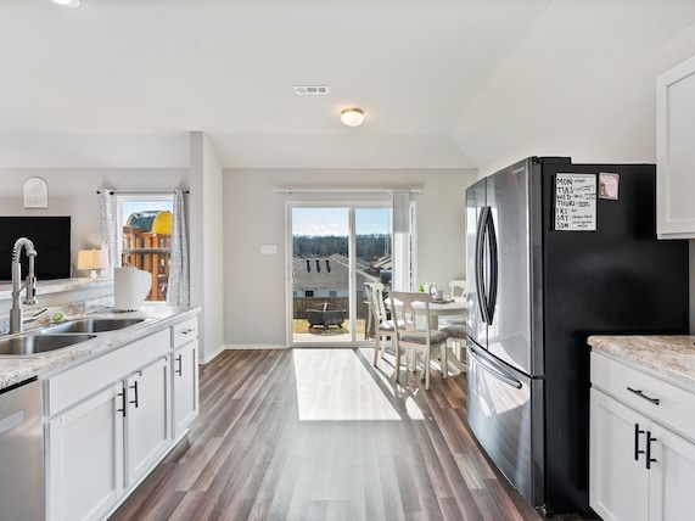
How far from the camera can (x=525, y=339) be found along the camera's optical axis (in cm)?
190

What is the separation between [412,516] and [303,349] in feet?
11.5

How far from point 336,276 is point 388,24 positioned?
3338mm

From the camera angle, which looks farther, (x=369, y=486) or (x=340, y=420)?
(x=340, y=420)

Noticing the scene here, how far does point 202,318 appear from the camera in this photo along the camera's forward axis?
4.53 m

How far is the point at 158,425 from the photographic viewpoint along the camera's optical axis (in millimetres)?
2284

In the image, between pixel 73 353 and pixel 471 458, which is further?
pixel 471 458

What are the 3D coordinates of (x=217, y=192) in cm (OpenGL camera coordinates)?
(-166, 86, -503)

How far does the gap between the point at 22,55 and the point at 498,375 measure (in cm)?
407

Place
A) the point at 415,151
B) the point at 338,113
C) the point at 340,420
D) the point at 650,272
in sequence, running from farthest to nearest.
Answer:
the point at 415,151 → the point at 338,113 → the point at 340,420 → the point at 650,272

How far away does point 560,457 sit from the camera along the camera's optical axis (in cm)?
182

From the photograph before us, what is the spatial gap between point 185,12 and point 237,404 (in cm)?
290

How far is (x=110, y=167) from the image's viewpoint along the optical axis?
17.6ft

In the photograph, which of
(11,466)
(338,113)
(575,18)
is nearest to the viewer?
(11,466)

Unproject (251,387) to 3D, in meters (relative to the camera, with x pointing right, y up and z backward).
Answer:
(-0.91, -1.21, -3.72)

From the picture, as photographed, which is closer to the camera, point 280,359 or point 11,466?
point 11,466

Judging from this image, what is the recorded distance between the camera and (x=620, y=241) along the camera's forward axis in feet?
6.06

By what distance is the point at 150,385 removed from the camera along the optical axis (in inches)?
85.4

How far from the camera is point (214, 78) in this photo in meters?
3.36

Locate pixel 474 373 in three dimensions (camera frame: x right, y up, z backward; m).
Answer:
(0.85, -0.76, -2.59)

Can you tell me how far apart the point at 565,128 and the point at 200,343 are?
167 inches

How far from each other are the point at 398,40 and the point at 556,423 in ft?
8.51

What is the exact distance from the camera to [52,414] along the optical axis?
1465 mm
